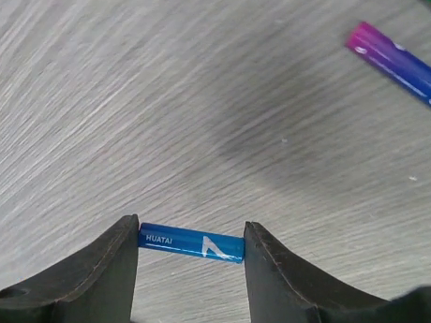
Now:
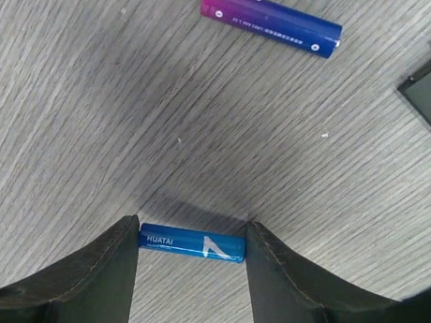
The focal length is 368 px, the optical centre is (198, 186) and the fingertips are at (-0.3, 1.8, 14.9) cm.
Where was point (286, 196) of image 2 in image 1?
[357, 218]
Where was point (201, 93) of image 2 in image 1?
[318, 108]
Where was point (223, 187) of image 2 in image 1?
[305, 192]
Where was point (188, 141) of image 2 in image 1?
[291, 144]
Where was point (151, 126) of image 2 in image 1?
[263, 122]
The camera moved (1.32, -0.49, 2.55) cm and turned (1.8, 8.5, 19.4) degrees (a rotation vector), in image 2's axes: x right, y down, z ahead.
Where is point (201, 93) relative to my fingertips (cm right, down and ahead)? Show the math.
Same point in image 1: (318, 108)
Lens distortion: small
Corrected for the turn = (318, 108) rotated by (-1.8, -8.5, -19.4) degrees = (231, 97)
Shift in x = 231 - 201 = 30 px
Pixels from centre = 231 - 198 = 33 px
Depth = (focal length * move right - pixels from centre * move ahead) / shift = (368 * 1.32 - 33 * 2.55) / 30 = (485.76 - 84.15) / 30 = 401.61 / 30 = 13.4 cm
Right of the camera = (x - centre x) * depth / focal length = (201 - 198) * 13.4 / 368 = 0.1 cm
Down from the camera = (y - centre y) * depth / focal length = (93 - 186) * 13.4 / 368 = -3.4 cm
From the fingertips = (right, down, depth) - fingertips = (0.1, -3.4, 13.4) - (-0.3, 1.8, 14.9) = (0.4, -5.2, -1.5) cm
Between the fingers? no
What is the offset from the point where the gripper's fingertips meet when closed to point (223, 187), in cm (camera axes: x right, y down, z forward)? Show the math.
Same point in image 1: (305, 192)
Lens distortion: small
Corrected for the turn = (305, 192) rotated by (-1.8, -8.5, -19.4) degrees = (247, 177)
Shift in x = 247 - 223 = 24 px
Pixels from centre = 247 - 198 = 49 px
Depth = (focal length * move right - pixels from centre * move ahead) / shift = (368 * 1.32 - 49 * 2.55) / 24 = (485.76 - 124.95) / 24 = 360.81 / 24 = 15.0 cm
Right of the camera = (x - centre x) * depth / focal length = (223 - 198) * 15.0 / 368 = 1.0 cm
Down from the camera = (y - centre y) * depth / focal length = (187 - 186) * 15.0 / 368 = 0.0 cm
From the fingertips = (right, down, depth) - fingertips = (1.0, 0.0, 15.0) - (-0.3, 1.8, 14.9) = (1.3, -1.8, 0.1) cm
Between the fingers? maybe
